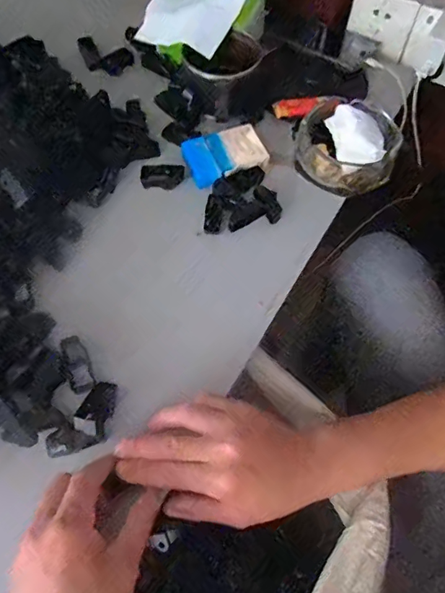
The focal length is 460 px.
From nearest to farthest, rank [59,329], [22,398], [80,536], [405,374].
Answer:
[80,536] < [22,398] < [59,329] < [405,374]

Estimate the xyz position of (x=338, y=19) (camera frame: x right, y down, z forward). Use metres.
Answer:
(0.164, -0.394, 0.663)

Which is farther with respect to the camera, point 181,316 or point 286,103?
point 286,103

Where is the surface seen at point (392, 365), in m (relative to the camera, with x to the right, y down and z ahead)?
(0.182, 0.074, 0.494)

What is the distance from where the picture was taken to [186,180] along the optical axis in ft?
1.726

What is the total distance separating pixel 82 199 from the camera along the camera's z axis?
0.495m

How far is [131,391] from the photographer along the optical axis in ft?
1.372

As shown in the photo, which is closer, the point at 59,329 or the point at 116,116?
the point at 59,329

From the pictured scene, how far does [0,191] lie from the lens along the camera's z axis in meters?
0.448

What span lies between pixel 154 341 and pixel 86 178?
0.201m

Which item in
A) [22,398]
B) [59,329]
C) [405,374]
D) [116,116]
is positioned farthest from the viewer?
[116,116]

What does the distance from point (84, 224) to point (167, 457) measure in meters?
0.264

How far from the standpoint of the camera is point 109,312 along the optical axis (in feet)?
1.465

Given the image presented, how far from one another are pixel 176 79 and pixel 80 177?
0.193 meters

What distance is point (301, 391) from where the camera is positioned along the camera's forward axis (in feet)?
1.525

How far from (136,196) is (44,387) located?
0.235 meters

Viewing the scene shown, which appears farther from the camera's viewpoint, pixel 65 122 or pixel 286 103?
pixel 286 103

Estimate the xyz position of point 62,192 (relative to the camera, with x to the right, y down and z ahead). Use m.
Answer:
(-0.171, -0.112, 0.485)

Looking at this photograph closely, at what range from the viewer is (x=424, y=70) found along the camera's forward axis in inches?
23.22

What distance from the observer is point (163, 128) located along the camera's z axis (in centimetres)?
57.3

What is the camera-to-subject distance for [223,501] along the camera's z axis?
35.4 cm

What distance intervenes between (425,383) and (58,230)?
0.411 m

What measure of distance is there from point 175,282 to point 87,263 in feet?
0.306
